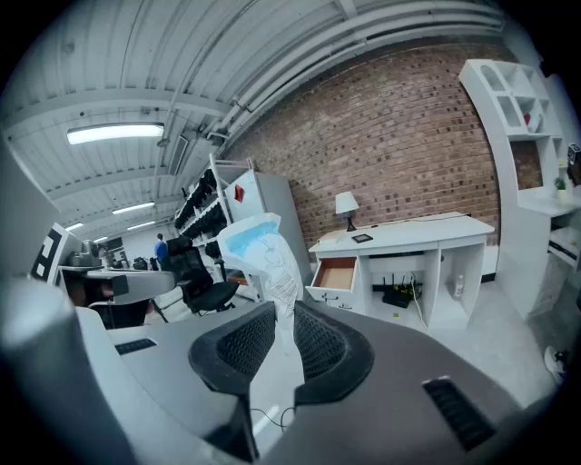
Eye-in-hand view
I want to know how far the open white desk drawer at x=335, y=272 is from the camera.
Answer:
1.03 m.
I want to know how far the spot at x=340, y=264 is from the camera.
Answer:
1.01 m.
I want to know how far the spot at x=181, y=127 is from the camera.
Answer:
1.46 m.
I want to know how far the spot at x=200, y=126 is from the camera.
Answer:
1.64 m.
